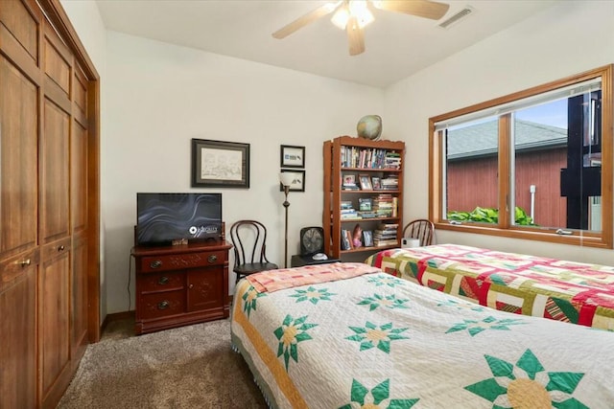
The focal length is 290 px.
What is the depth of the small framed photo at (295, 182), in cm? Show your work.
Edge pixels: (280, 178), (305, 178)
True span: about 30.8 cm
Apparent span = 305 - 280 = 25 px
Depth = focal length * true span / apparent span = 290 * 30.8 / 25 = 357.3 cm
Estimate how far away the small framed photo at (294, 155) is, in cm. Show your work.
Edge pixels: (280, 156), (305, 156)
True span: about 29.9 cm
Apparent span = 305 - 280 = 25 px
Depth = focal length * true span / apparent span = 290 * 29.9 / 25 = 346.8 cm
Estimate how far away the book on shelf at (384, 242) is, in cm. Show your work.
Edge pixels: (374, 243), (398, 242)
True span: about 31.1 cm
Apparent span = sqrt((398 - 374)^2 + (243 - 242)^2) = 24 px
Depth = focal length * true span / apparent span = 290 * 31.1 / 24 = 375.8 cm
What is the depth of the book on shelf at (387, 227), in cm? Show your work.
Edge pixels: (378, 226), (398, 227)
True span: about 25.9 cm
Apparent span = sqrt((398 - 378)^2 + (227 - 226)^2) = 20 px
Depth = focal length * true span / apparent span = 290 * 25.9 / 20 = 375.6 cm
